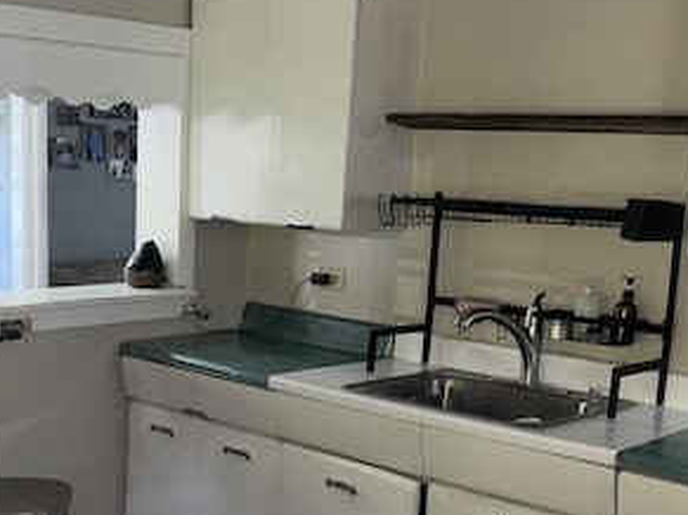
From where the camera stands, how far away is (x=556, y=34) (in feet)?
11.0

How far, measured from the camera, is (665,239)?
303 cm

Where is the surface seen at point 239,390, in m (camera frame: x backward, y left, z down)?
(-3.31, 0.31, 0.40)

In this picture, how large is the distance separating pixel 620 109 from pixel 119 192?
272 cm

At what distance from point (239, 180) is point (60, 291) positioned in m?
0.71

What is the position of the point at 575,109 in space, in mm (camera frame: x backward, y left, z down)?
(-3309, -650, -413)

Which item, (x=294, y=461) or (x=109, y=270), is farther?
(x=109, y=270)

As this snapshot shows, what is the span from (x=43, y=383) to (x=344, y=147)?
1.19 metres

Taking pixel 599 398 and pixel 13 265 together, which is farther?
pixel 13 265

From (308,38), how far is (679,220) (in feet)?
4.04

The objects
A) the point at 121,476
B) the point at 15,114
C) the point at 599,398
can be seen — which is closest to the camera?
the point at 599,398

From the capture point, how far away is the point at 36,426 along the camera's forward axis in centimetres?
347

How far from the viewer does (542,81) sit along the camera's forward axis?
3377 millimetres

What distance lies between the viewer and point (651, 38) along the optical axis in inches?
124

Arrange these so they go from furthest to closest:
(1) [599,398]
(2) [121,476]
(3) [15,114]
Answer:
1. (3) [15,114]
2. (2) [121,476]
3. (1) [599,398]

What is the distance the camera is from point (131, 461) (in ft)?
12.1

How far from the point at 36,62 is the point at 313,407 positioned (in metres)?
1.32

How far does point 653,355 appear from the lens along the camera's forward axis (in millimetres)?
3160

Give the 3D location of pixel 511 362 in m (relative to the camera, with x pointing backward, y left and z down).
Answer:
(-3.41, -0.50, 0.32)

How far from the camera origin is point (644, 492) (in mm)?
2538

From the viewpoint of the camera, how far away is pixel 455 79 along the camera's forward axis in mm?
3573

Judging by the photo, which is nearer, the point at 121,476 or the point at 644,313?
the point at 644,313

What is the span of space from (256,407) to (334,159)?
793 millimetres
